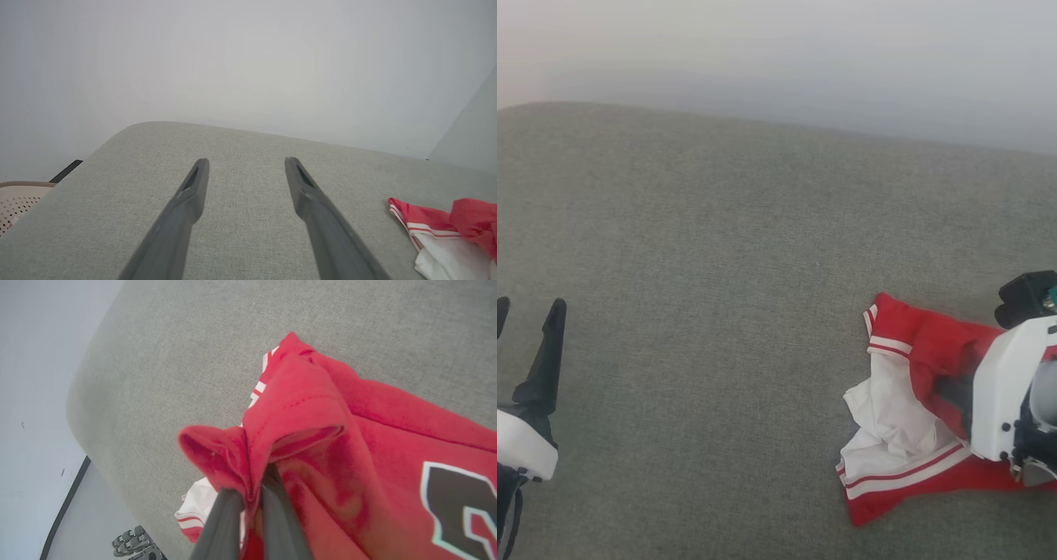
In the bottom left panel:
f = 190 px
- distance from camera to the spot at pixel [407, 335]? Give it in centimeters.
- Roughly 13.5cm.
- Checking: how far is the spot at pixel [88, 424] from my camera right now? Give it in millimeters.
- Roughly 314mm.
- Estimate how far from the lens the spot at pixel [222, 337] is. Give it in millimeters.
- Roughly 209mm.
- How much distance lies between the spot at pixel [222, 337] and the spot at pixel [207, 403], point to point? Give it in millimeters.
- Roughly 74mm.
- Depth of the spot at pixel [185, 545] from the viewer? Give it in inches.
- Roughly 7.5in.
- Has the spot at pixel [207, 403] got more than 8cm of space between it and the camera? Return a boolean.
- True
